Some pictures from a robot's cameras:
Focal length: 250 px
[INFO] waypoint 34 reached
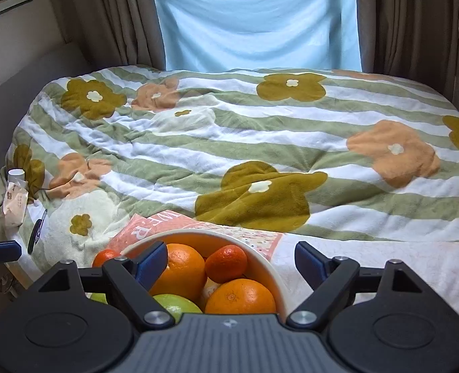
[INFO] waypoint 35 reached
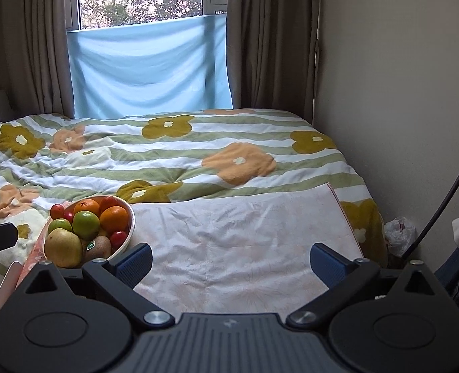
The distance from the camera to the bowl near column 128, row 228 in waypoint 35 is 43.5 centimeters.
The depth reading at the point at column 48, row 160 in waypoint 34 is 73.0 centimeters.
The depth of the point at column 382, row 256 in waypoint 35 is 72.1 centimeters.
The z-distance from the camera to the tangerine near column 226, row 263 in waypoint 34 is 20.7 centimeters.
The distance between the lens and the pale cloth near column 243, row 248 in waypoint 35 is 42.9 centimeters.
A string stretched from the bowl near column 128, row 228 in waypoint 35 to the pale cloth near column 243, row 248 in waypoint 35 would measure 21.6 centimeters.
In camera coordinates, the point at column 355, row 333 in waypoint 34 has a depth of 4.7 centimeters.
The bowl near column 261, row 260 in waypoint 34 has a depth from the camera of 21.3 centimeters.
